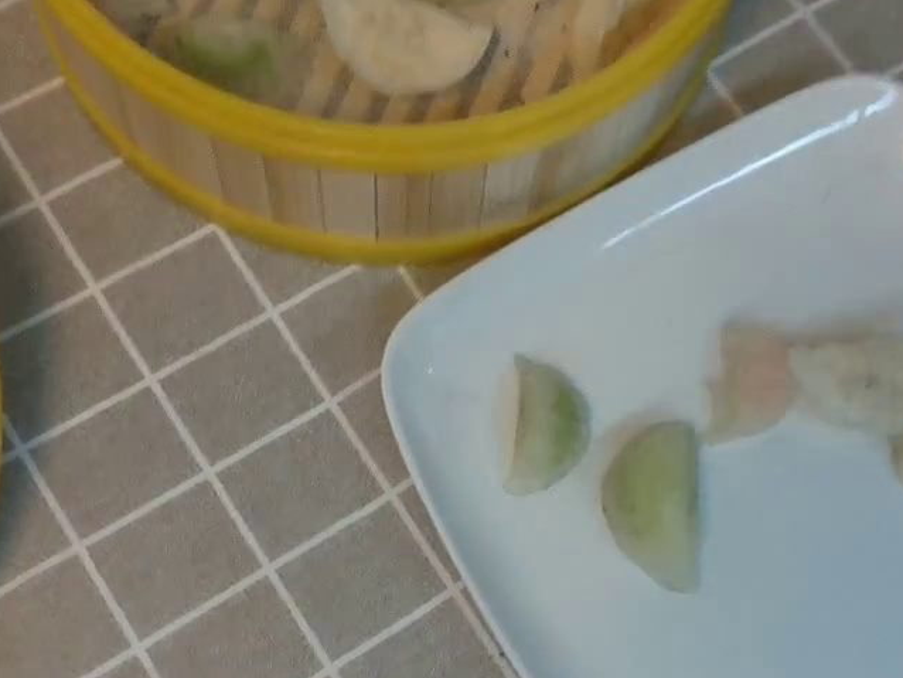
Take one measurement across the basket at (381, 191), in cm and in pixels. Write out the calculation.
True span: about 20.2 cm
Edge pixels: (95, 125), (671, 125)
Span in the image = 671 - 95 = 576 px
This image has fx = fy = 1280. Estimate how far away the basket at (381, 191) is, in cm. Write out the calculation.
Depth = focal length * true span / span in the image = 1280 * 20.2 / 576 = 44.9 cm
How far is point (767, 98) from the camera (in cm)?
49.0
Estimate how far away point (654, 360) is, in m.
0.45
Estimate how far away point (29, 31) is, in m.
0.47
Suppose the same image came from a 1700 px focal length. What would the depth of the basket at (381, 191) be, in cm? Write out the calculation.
Depth = focal length * true span / span in the image = 1700 * 20.2 / 576 = 59.6 cm
